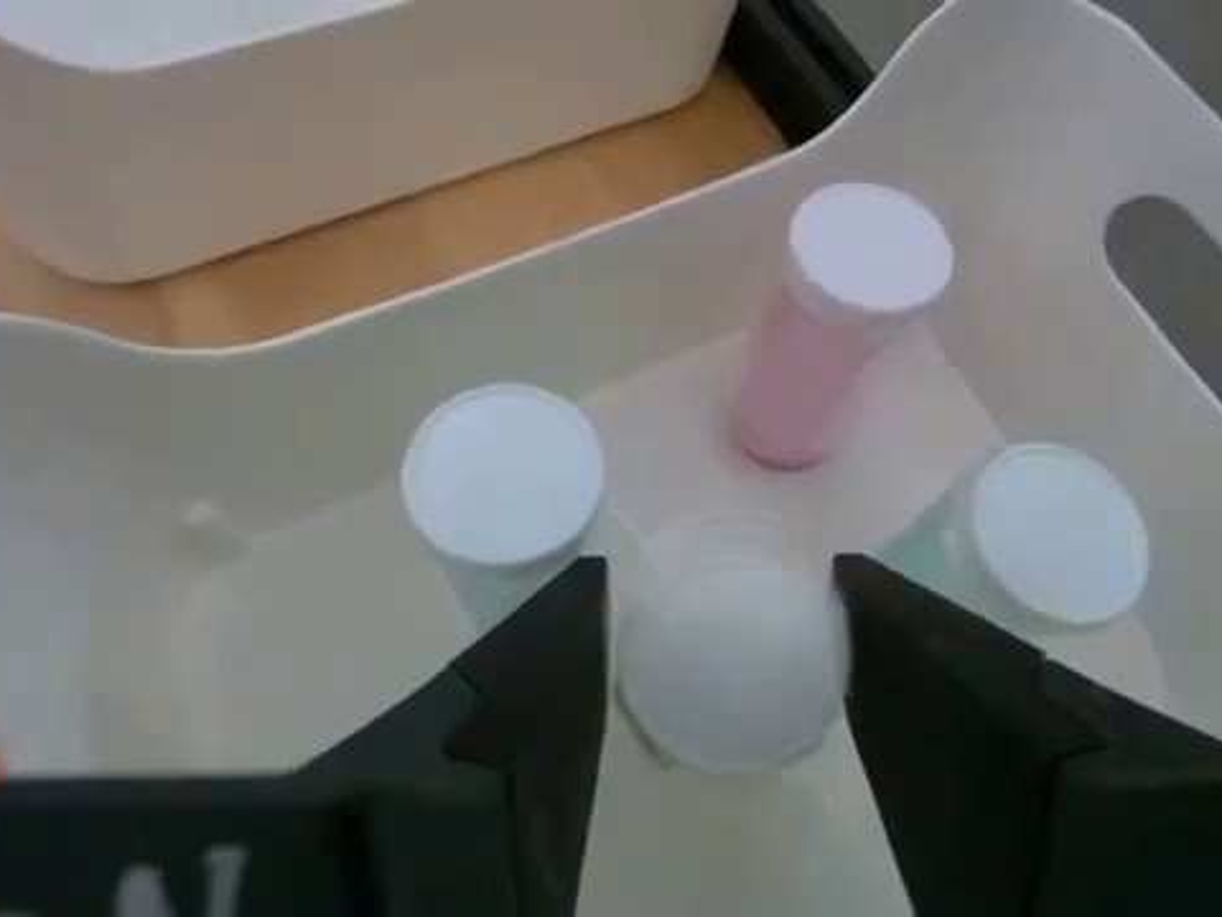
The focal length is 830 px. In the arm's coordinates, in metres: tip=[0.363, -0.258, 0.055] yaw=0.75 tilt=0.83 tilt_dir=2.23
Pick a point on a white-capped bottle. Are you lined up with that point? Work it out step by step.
White-capped bottle: at (729, 648)
Going straight down, the gripper lands at: (734, 601)
Offset right in the picture ≈ -0.003 m
Offset up in the picture ≈ -0.009 m
Picture right, in the arm's axes = (cos(yaw), sin(yaw)) = (cos(0.75), sin(0.75)) = (0.732, 0.682)
Picture up, in the arm's axes = (-sin(yaw), cos(yaw)) = (-0.682, 0.732)
Move = offset right × picture right + offset up × picture up = -0.003 × (0.732, 0.682) + (-0.009) × (-0.682, 0.732) = (0.004, -0.009) m
Target = tip + move = (0.363, -0.258) + (0.004, -0.009) = (0.367, -0.267) m
Distance to move = √(0.004² + (-0.009)²) = 0.010 m
Lined up (within 0.02 m)? 0.010 < 0.02, so yes
